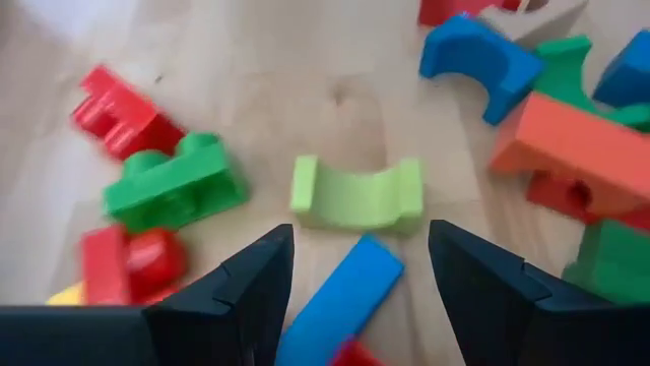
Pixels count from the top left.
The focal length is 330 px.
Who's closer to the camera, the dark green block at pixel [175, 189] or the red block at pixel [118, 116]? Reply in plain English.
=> In the comparison between the dark green block at pixel [175, 189] and the red block at pixel [118, 116], the closer to the camera is the dark green block.
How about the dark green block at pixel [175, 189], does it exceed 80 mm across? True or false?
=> False.
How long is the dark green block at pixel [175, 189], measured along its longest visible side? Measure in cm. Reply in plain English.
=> The longest visible dimension of the dark green block at pixel [175, 189] is 6.3 cm.
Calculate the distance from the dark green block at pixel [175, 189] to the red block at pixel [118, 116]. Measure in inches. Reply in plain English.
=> The actual distance between the dark green block at pixel [175, 189] and the red block at pixel [118, 116] is close to 2.6 in.
